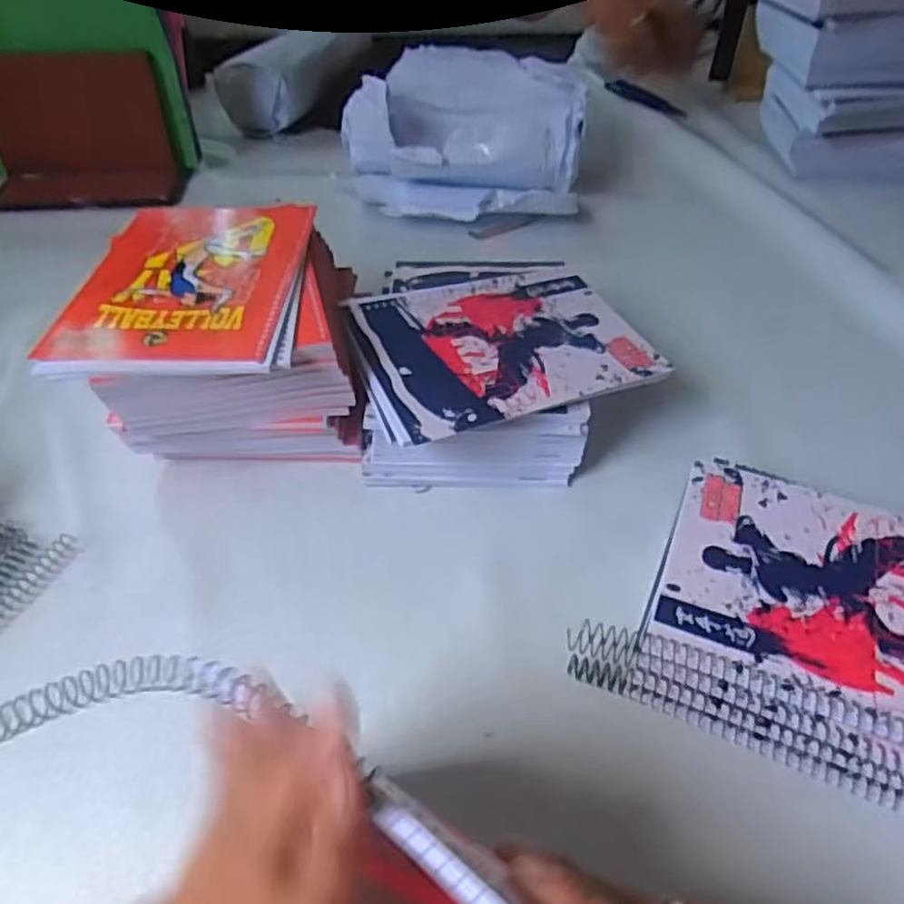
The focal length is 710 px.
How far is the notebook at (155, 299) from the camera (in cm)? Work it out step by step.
Endpoints: (33, 368), (314, 208)
Actual size ≈ 22.6 cm
Size in pixels = √((314 − 33)² + (368 − 208)²) = 323 px
Depth = focal length × actual size / size in pixels = 710 × 22.6 / 323 = 49.7 cm
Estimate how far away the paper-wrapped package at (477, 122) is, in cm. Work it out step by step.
Endpoints: (340, 130), (584, 130)
Actual size ≈ 27.8 cm
Size in pixels = 584 − 340 = 244 px
Depth = focal length × actual size / size in pixels = 710 × 27.8 / 244 = 80.9 cm
